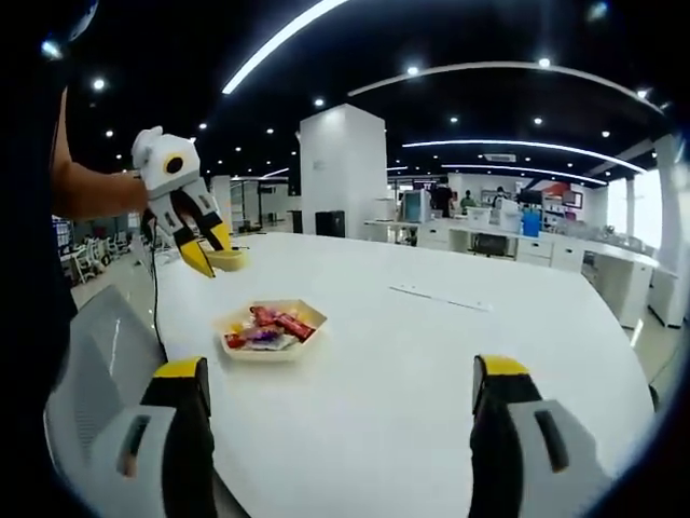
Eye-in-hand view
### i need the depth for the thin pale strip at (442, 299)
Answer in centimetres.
54.7 cm

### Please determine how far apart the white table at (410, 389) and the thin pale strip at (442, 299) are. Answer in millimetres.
334 mm

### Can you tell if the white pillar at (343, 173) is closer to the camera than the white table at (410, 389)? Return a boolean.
false

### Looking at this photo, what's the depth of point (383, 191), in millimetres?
3660 mm

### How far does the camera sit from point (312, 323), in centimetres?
43.8 cm

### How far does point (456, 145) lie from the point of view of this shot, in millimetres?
4687 mm

